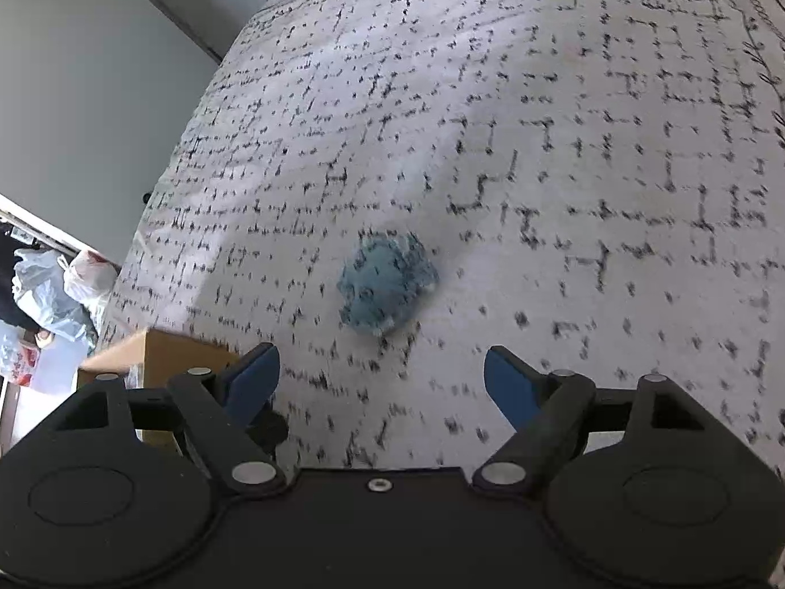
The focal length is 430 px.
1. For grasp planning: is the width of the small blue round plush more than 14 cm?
No
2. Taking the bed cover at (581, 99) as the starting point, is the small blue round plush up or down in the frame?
down
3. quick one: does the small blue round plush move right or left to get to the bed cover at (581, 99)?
right
